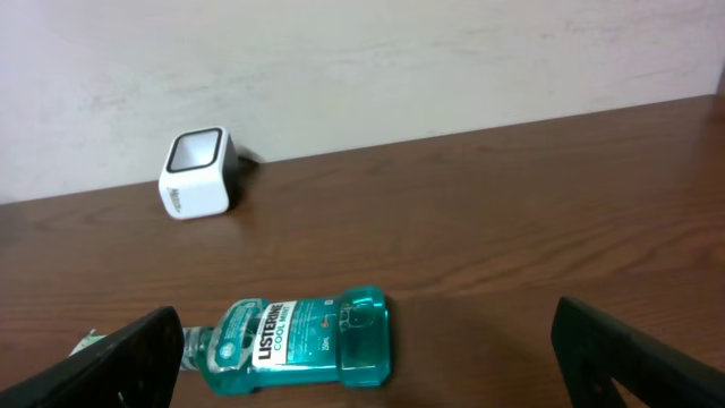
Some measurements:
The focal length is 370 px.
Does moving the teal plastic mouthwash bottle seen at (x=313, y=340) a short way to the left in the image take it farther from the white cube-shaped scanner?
No

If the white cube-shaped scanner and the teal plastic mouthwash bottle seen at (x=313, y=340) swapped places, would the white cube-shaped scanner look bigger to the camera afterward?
Yes

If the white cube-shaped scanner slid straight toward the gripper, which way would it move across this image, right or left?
Right

